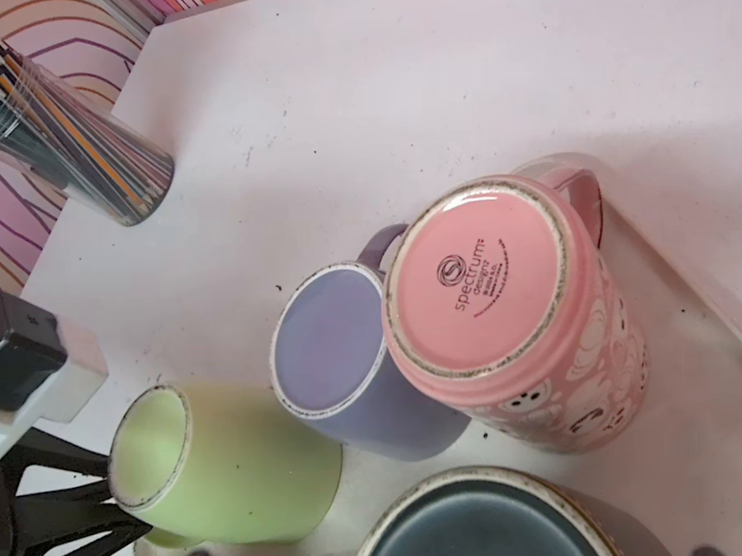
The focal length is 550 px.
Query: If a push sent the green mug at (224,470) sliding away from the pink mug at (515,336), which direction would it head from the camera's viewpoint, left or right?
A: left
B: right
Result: A
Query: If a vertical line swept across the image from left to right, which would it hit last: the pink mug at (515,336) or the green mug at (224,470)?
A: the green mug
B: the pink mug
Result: B
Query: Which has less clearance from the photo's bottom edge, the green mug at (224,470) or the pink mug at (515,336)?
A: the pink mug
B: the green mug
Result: B
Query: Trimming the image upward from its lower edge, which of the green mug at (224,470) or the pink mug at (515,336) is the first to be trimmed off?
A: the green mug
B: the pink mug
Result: A
